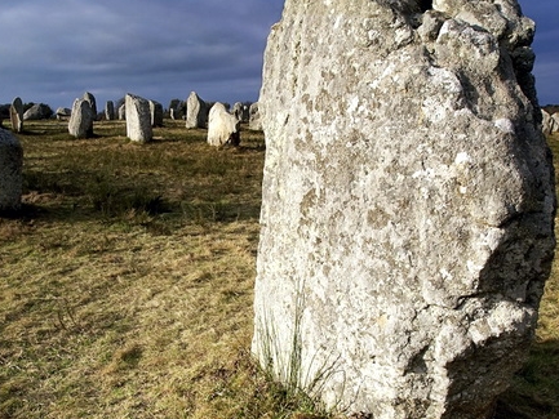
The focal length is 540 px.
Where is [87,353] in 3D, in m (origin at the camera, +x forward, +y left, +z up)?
(4.36, 1.59, -1.20)

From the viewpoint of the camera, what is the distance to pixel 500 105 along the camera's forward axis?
8.81ft

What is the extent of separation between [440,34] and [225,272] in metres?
4.25

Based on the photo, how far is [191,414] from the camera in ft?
11.4

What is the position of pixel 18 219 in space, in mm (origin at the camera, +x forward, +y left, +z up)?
(8143, 4104, -165)

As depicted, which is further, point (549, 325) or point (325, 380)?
point (549, 325)

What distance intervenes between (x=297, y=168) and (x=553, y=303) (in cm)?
386

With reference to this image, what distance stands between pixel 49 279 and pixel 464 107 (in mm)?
5036

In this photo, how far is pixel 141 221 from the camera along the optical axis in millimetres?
8433

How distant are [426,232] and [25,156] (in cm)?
1488

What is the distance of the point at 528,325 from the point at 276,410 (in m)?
1.51

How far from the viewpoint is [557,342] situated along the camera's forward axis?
4.95 metres

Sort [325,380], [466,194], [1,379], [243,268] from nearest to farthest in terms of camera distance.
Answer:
1. [466,194]
2. [325,380]
3. [1,379]
4. [243,268]

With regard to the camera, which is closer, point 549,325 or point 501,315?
point 501,315

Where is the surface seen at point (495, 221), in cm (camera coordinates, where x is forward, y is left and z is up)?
(253, -96, -5)

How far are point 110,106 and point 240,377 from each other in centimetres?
3417

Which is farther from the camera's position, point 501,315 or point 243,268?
point 243,268

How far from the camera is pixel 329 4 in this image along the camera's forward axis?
3.14 metres

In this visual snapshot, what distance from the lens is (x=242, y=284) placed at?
606 centimetres

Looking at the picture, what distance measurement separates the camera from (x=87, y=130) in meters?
20.1

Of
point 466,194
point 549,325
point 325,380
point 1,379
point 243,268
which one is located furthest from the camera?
point 243,268

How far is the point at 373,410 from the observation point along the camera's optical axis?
9.66 ft

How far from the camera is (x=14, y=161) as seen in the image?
8.10m
